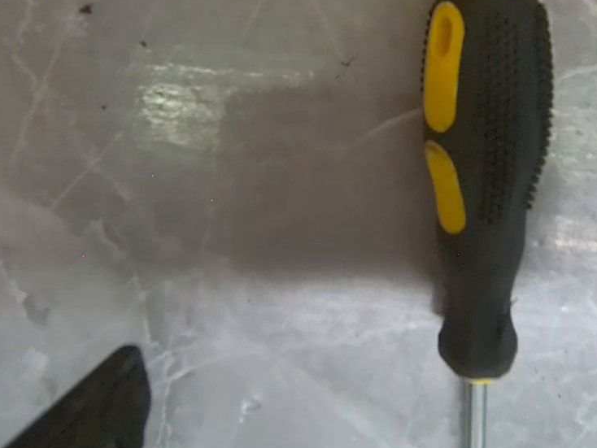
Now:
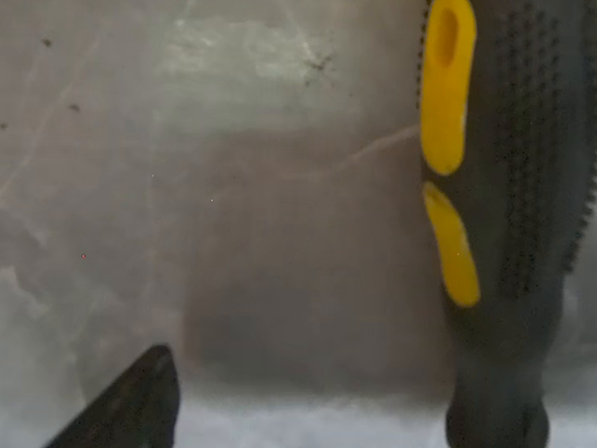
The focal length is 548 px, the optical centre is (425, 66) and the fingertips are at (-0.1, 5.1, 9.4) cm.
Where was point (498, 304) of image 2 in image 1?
[479, 227]
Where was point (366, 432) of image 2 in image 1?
[374, 357]
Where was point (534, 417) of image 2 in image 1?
[506, 328]
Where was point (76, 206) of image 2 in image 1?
[155, 171]
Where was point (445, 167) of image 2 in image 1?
[442, 126]
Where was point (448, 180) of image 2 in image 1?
[444, 135]
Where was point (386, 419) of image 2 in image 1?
[390, 346]
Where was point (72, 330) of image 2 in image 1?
[144, 272]
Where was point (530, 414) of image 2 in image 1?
[503, 324]
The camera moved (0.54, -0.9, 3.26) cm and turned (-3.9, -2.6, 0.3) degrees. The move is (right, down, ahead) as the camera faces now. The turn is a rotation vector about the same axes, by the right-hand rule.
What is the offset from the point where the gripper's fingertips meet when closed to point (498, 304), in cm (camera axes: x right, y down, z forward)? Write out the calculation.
In image 1: (479, 227)
Lens distortion: small
Without the rotation = (479, 227) rotated by (3.9, 2.6, -0.3) degrees = (504, 188)
Disparity in y = 188 - 304 = -116 px
Pixels from centre = 188 - 66 = 122 px
Depth = (focal length * move down - pixels from centre * move ahead) / disparity = (548 * (-0.9) - 122 * 3.26) / (-116) = (-493.2 - 397.72) / (-116) = -890.92 / (-116) = 7.7 cm
Right of the camera ≈ 1.0 cm
Down from the camera ≈ 3.1 cm
From the fingertips = (right, down, depth) - fingertips = (1.0, 3.1, 7.7) - (-0.1, 5.1, 9.4) = (1.1, -2.0, -1.7) cm
Would the fingertips close on that exact spot? no
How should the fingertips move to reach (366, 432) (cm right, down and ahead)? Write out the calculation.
In image 1: (374, 357)
Lens distortion: small
Without the rotation = (374, 357) rotated by (3.9, 2.6, -0.3) degrees = (402, 310)
Disparity in y = 310 - 432 = -122 px
Pixels from centre = 310 - 66 = 244 px
Depth = (focal length * move down - pixels from centre * move ahead) / disparity = (548 * (-0.9) - 244 * 3.26) / (-122) = (-493.2 - 795.44) / (-122) = -1288.64 / (-122) = 10.6 cm
Right of the camera ≈ -1.1 cm
Down from the camera ≈ 6.6 cm
From the fingertips = (right, down, depth) - fingertips = (-1.1, 6.6, 10.6) - (-0.1, 5.1, 9.4) = (-1.0, 1.5, 1.2) cm
Would the fingertips close on that exact spot? no
